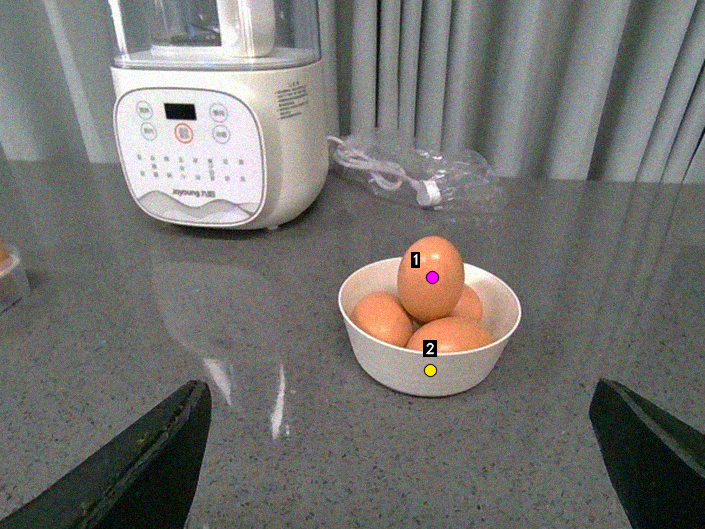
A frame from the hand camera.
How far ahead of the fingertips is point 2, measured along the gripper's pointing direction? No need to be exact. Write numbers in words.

Fourteen centimetres

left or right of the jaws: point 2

Right

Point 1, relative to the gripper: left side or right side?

Right

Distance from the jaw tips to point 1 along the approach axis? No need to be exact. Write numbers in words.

Eighteen centimetres

